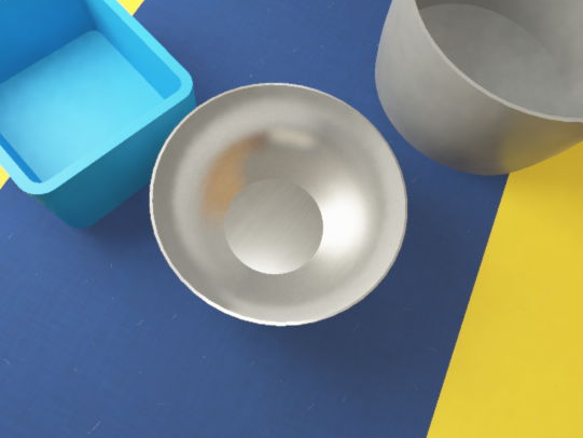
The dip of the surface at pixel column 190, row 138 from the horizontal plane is 78°.
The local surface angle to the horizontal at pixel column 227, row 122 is 69°.
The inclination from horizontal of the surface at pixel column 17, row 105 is 0°.
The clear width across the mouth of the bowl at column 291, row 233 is 0.184 m.
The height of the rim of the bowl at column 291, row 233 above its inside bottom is 0.074 m.
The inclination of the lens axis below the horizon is 70°.
